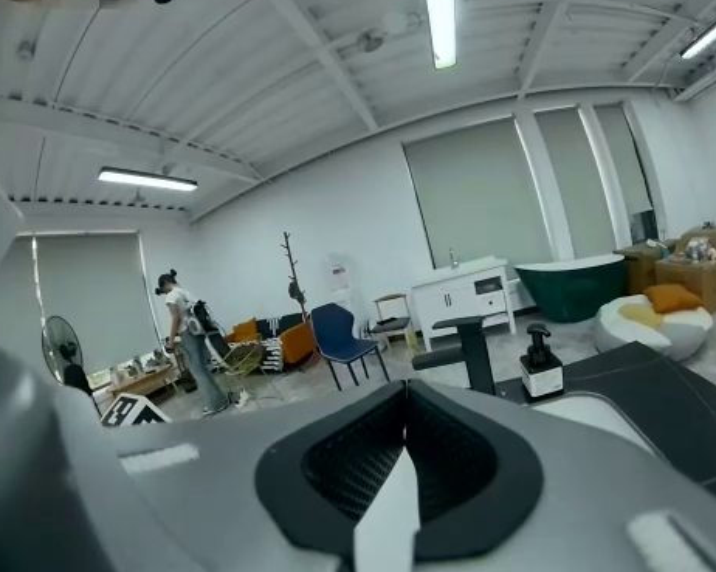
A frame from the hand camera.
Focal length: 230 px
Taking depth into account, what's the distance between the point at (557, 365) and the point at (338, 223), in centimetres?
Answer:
297.3 centimetres
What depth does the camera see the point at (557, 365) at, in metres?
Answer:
0.322 metres
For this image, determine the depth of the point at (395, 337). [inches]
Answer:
119.1 inches
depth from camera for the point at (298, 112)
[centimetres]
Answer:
216.4 centimetres
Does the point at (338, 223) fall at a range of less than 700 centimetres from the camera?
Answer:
Yes
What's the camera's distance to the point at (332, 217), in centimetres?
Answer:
308.4 centimetres
